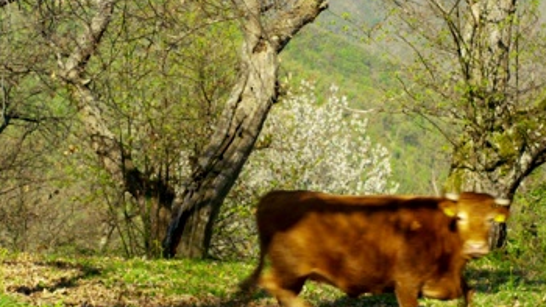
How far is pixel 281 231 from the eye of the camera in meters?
10.8

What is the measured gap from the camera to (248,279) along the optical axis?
36.6 ft

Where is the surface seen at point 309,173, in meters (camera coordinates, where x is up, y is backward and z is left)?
(-1.05, -52.48, -1.90)

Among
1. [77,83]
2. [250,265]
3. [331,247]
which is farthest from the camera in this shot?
[77,83]

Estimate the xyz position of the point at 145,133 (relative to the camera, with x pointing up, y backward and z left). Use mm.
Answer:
(610, -30341, 3826)

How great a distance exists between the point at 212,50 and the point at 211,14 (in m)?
15.1

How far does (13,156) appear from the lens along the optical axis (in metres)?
40.0

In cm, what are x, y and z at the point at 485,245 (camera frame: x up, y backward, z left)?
(-96, -1060, -223)

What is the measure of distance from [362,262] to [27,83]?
26001 mm

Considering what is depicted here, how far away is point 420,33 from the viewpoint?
21.3 metres

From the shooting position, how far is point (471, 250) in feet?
34.8

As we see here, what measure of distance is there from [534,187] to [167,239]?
11975 millimetres

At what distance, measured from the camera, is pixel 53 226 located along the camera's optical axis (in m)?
47.3

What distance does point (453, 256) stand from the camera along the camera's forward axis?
10.8m

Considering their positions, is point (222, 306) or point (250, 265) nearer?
point (222, 306)

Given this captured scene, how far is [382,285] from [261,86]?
33.4 feet

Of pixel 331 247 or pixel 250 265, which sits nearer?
pixel 331 247

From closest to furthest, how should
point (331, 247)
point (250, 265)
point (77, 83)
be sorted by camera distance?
point (331, 247) → point (250, 265) → point (77, 83)

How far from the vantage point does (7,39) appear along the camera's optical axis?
29.9m

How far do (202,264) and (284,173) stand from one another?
28219 mm

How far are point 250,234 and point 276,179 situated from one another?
410 cm

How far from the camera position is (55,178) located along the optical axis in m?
38.2
